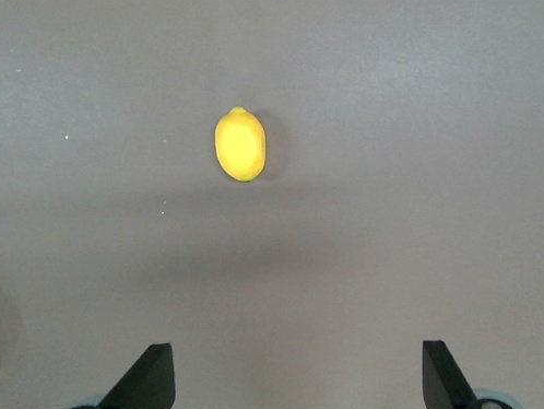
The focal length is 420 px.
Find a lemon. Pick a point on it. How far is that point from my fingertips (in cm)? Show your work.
Where the fingertips would meet: pixel (298, 349), depth ~ 16.4 cm
Lemon: pixel (239, 133), depth ~ 50.2 cm
Ahead = object depth - fingertip depth = 50.2 - 16.4 = 33.8 cm
Right of the fingertips ~ -9.2 cm
Down from the fingertips ~ -13.2 cm
Straight-line distance = sqrt(ahead**2 + right**2 + down**2) = sqrt(33.8**2 + (-9.2)**2 + (-13.2)**2) = 37.4 cm
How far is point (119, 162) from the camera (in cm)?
56.6
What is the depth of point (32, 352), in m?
0.62
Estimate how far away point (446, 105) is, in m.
0.54
